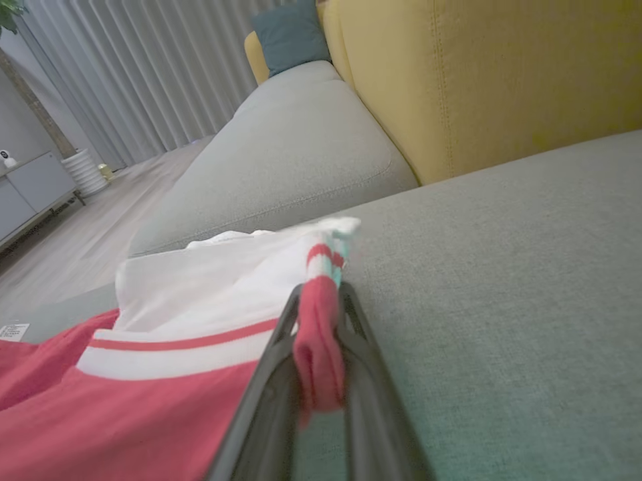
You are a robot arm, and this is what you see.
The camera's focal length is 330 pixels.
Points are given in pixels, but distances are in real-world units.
how far is it the spot at pixel (509, 294) to the spot at pixel (5, 225)
Answer: 2904 mm
Not the pixel distance, the real one: how far is the spot at pixel (455, 333) from the spot at pixel (542, 158)?
Answer: 269 mm
Judging by depth only, is the spot at pixel (523, 201) nearer to the viewer than the spot at pixel (509, 294)? (Y/N)
Answer: N
Straight-line distance, the spot at pixel (523, 201) to the spot at pixel (259, 61)?
Answer: 2668 mm
The spot at pixel (259, 61): more than 4000 mm from the lens or not? (Y/N)
Answer: N
What's the camera depth reading for the spot at pixel (426, 335)?
Answer: 190 mm
What's the camera depth reading for the spot at pixel (455, 333)?
Answer: 186 mm
